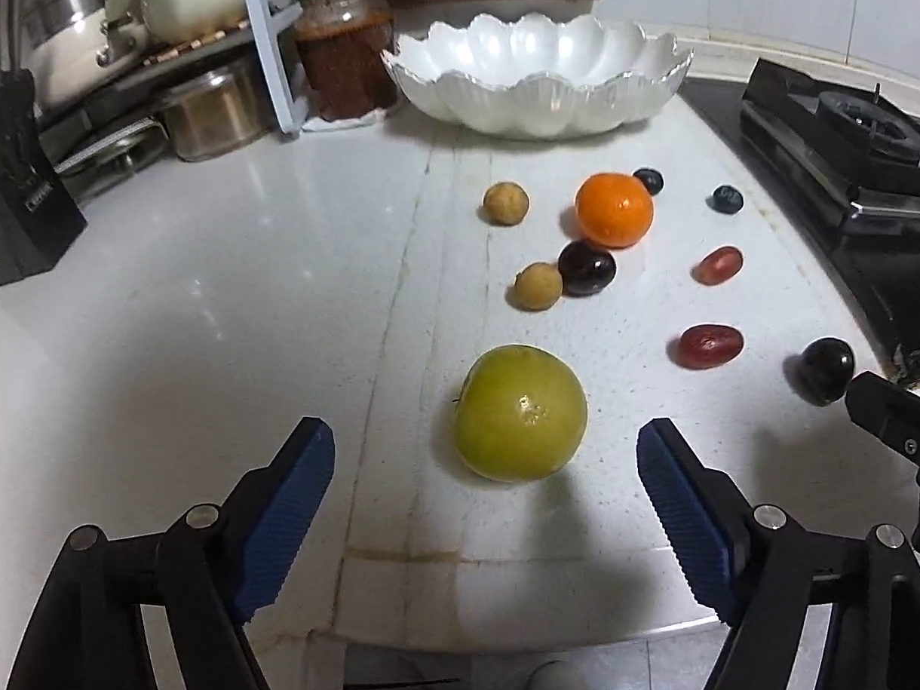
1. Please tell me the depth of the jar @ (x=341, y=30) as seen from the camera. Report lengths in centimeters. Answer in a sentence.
The camera is separated from the jar @ (x=341, y=30) by 36.4 cm.
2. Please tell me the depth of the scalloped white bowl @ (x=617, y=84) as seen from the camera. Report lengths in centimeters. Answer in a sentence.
The camera is separated from the scalloped white bowl @ (x=617, y=84) by 28.7 cm.
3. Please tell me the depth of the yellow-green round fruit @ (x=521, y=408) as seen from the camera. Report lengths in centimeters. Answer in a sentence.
The camera is separated from the yellow-green round fruit @ (x=521, y=408) by 13.9 cm.
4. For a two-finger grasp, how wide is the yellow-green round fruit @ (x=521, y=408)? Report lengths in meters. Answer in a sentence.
The yellow-green round fruit @ (x=521, y=408) is approximately 0.042 m in width.
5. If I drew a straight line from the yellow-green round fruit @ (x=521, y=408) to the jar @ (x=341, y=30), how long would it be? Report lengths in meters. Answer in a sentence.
The Euclidean distance from the yellow-green round fruit @ (x=521, y=408) to the jar @ (x=341, y=30) measures 0.389 m.
